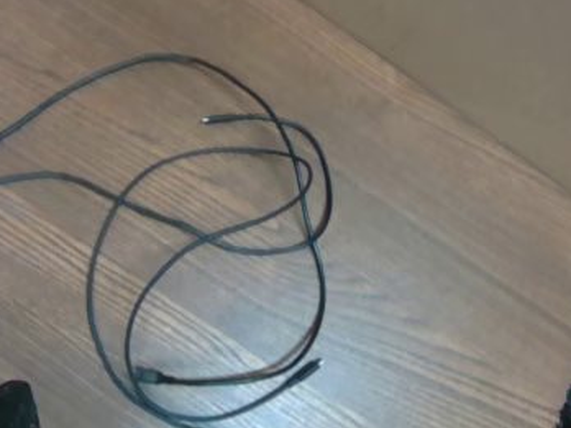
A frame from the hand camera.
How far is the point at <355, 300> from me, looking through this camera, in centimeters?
53.5 cm
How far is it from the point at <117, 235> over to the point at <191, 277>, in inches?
3.1 in
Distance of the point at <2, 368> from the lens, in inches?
17.1 in
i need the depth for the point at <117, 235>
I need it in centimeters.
49.4 cm
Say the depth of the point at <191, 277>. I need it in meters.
0.499 m
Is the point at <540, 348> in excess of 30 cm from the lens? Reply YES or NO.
YES
